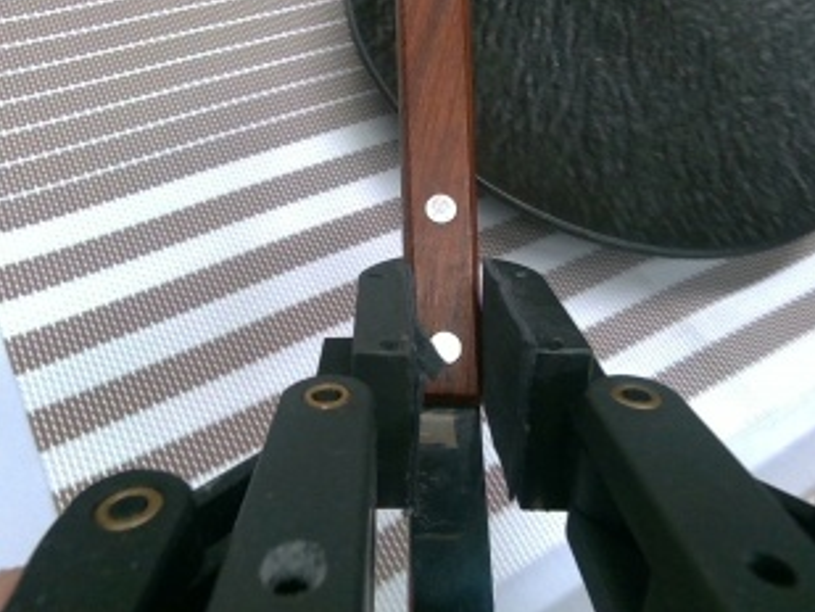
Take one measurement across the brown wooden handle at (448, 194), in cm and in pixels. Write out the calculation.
True span ≈ 1.2 cm
Opposite edges: (405, 196), (474, 193)
Span in the image = √((474 - 405)² + (196 - 193)²) = 69 px
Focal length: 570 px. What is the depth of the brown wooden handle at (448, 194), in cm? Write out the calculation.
Depth = focal length × true span / span in the image = 570 × 1.2 / 69 = 9.9 cm
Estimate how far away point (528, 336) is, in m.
0.078
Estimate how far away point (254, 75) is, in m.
0.209
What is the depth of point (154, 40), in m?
0.210
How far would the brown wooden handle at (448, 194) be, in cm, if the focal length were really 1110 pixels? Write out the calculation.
Depth = focal length × true span / span in the image = 1110 × 1.2 / 69 = 19.3 cm
